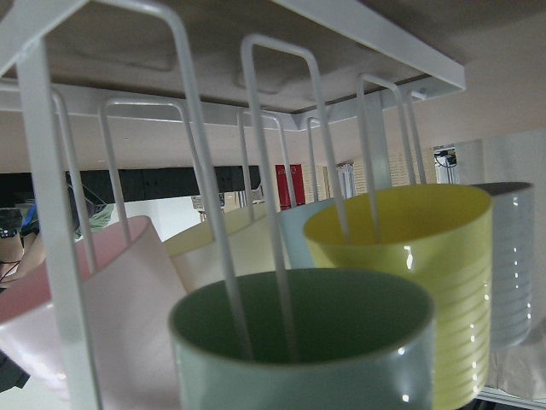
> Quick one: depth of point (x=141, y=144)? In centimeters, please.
37.7 cm.
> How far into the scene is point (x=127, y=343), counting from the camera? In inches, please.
5.7 in.
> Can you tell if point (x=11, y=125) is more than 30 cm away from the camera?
No.
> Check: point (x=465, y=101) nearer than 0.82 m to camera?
Yes.
